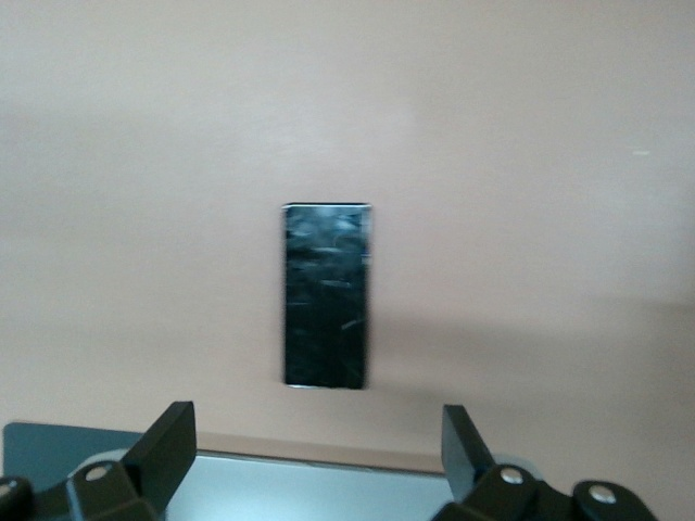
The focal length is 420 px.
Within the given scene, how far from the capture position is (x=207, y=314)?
1.207 feet

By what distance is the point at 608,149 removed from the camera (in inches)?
13.50

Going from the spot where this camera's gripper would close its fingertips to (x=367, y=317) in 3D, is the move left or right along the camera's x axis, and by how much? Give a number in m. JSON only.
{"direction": "right", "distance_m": 0.026}

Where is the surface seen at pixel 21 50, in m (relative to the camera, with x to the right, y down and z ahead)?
(-0.282, -0.182, 0.358)

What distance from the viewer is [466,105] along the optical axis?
0.345m

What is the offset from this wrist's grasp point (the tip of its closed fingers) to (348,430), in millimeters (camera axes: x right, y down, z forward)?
(9, 89, 206)

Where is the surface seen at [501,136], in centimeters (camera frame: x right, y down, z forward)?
(12.5, -10.4, 34.6)

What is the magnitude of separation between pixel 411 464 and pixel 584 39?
0.386 metres

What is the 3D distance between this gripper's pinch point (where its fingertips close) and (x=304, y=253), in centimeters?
20.8

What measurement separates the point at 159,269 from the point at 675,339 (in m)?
0.447

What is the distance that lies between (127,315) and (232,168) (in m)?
0.161

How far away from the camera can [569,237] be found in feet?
1.147

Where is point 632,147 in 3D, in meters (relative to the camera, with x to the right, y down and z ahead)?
(0.232, -0.095, 0.342)

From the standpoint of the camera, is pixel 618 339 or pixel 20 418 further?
pixel 20 418

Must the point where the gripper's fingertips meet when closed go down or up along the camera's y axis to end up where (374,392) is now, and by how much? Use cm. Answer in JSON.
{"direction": "down", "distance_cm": 5.4}

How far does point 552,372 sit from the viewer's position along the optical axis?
0.359m

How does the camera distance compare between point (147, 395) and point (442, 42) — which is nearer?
point (442, 42)

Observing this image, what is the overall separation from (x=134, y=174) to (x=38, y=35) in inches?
5.60

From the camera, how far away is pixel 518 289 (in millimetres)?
354

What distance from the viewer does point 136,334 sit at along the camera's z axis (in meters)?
0.372

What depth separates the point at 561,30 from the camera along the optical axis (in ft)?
1.108

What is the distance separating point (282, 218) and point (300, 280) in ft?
0.180

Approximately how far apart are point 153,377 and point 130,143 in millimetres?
206

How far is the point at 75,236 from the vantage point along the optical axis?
36.8 cm

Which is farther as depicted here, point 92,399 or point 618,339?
point 92,399
